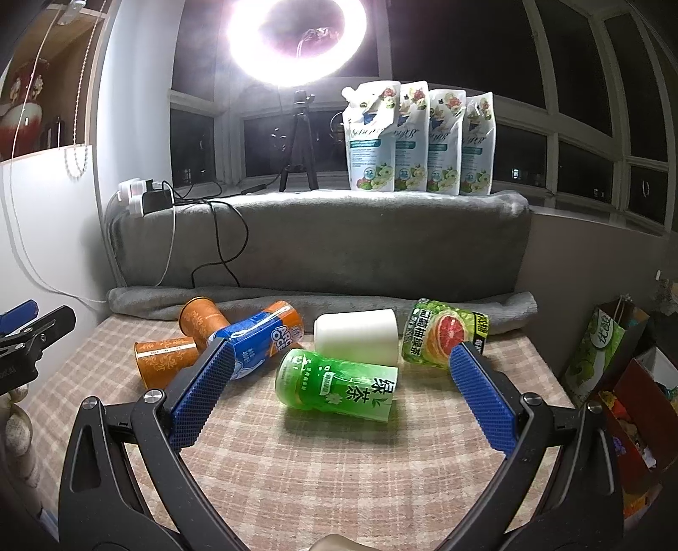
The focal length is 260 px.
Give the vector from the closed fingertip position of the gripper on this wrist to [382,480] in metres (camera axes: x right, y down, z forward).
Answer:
(0.036, 0.150, 0.042)

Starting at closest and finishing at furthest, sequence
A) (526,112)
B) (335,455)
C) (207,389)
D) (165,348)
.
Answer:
(207,389)
(335,455)
(165,348)
(526,112)

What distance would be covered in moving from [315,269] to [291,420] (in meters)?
0.227

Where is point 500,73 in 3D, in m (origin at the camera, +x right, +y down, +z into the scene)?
(0.763, -0.925, 0.806)

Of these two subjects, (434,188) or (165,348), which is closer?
(165,348)

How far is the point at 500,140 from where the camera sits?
95.1 centimetres

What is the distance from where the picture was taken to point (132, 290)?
0.413 meters

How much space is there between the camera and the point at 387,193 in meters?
0.386

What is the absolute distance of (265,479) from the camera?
171 millimetres

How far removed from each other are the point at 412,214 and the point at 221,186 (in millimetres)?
976

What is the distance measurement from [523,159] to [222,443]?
1.460 meters

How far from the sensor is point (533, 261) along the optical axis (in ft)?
1.201

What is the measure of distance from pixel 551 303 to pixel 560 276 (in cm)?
5.9

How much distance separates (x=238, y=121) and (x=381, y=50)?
0.718 metres

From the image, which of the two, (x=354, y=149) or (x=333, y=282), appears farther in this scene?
(x=354, y=149)

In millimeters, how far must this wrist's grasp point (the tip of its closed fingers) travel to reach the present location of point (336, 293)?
285

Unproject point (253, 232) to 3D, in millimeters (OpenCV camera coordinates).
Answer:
(-135, -55, 388)

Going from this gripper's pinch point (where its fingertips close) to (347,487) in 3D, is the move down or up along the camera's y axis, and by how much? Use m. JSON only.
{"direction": "down", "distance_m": 0.154}

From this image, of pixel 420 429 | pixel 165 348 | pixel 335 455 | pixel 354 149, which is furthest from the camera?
pixel 354 149

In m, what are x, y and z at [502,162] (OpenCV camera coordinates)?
(0.767, -0.500, 0.990)

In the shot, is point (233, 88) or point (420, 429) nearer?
point (420, 429)

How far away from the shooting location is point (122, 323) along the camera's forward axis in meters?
0.382

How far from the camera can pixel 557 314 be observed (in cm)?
39.9

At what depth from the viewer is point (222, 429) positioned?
22.1 cm

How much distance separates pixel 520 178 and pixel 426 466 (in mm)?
1309

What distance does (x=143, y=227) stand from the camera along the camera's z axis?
404 millimetres

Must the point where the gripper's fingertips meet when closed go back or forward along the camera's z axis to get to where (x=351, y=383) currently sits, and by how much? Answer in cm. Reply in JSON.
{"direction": "forward", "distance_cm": 9.7}
